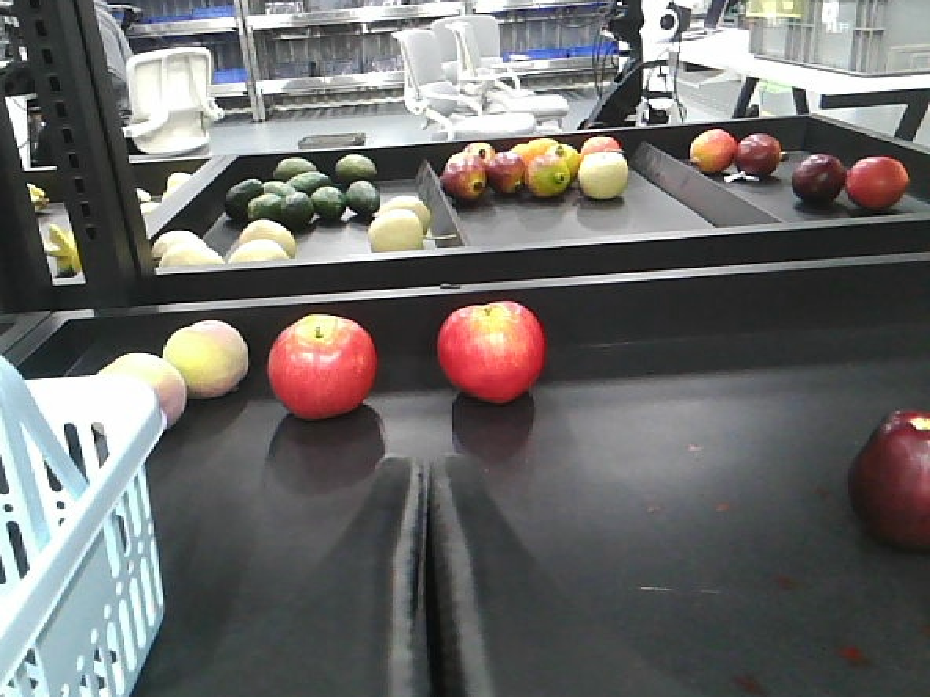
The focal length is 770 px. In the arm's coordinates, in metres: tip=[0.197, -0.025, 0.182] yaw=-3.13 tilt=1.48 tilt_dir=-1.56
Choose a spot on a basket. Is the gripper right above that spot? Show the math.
Basket: pixel (41, 559)
Spot straight below the gripper: below the picture
Error right in the picture ≈ -0.158 m
Error up in the picture ≈ 0.147 m
Picture right, in the arm's axes = (cos(yaw), sin(yaw)) = (cos(-3.13), sin(-3.13)) = (-1.000, -0.012)
Picture up, in the arm's axes = (-sin(yaw), cos(yaw)) = (0.012, -1.000)
Move = error right × picture right + error up × picture up = -0.158 × (-1.000, -0.012) + 0.147 × (0.012, -1.000) = (0.160, -0.145) m
Target = tip + move = (0.197, -0.025) + (0.160, -0.145) = (0.357, -0.170) m
Length of the move = √(0.160² + (-0.145)²) = 0.216 m
Lined up (within 0.02 m)? 0.216 ≥ 0.02, so no
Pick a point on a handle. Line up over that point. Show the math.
Handle: pixel (16, 413)
Spot straight below the gripper: below the picture
Error right in the picture ≈ -0.162 m
Error up in the picture ≈ 0.166 m
Picture right, in the arm's axes = (cos(yaw), sin(yaw)) = (cos(-3.13), sin(-3.13)) = (-1.000, -0.012)
Picture up, in the arm's axes = (-sin(yaw), cos(yaw)) = (0.012, -1.000)
Move = error right × picture right + error up × picture up = -0.162 × (-1.000, -0.012) + 0.166 × (0.012, -1.000) = (0.164, -0.164) m
Target = tip + move = (0.197, -0.025) + (0.164, -0.164) = (0.361, -0.189) m
Length of the move = √(0.164² + (-0.164)²) = 0.232 m
Lined up before moving (within 0.02 m)? 0.232 ≥ 0.02, so no
